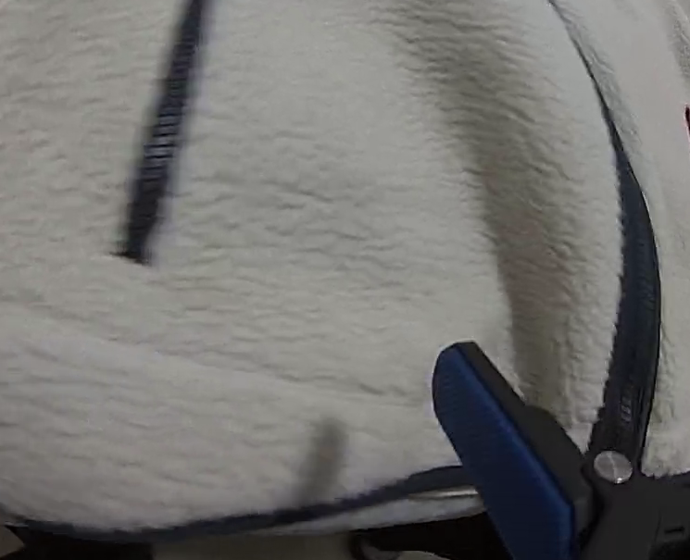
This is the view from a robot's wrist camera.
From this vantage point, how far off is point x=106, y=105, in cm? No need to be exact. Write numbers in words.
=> Fourteen centimetres.
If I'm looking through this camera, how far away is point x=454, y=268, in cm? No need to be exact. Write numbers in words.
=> Twenty centimetres.
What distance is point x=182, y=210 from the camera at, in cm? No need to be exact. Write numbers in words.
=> Fifteen centimetres.
